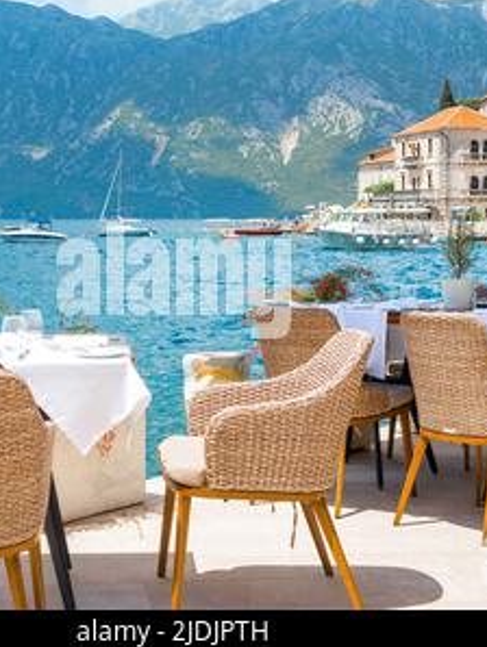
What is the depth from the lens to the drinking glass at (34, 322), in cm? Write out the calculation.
Opposite edges: (32, 308), (32, 335)
True size across the line of sight ~ 7.6 cm
Size in the image = 335 - 308 = 27 px
Focal length ~ 1140 px
Distance from the camera = focal length * true size / size in the image = 1140 * 7.6 / 27 = 320.9 cm
